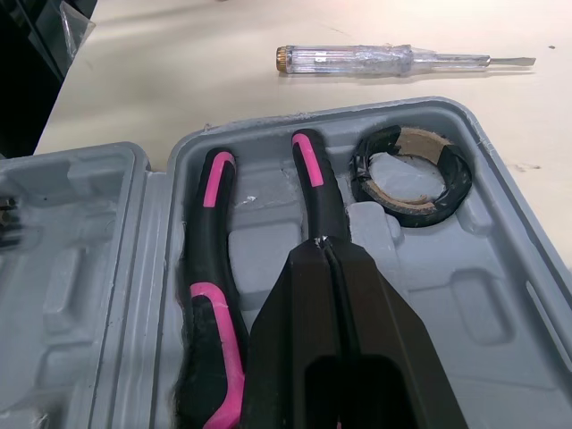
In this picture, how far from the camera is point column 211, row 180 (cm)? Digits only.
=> 13.4
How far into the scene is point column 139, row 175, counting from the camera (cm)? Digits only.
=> 13.5
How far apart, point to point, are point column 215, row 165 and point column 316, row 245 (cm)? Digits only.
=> 6.3
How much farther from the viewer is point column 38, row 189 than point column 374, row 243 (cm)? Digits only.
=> 3.1
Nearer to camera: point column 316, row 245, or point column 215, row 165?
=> point column 316, row 245
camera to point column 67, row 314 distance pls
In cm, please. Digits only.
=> 11.4
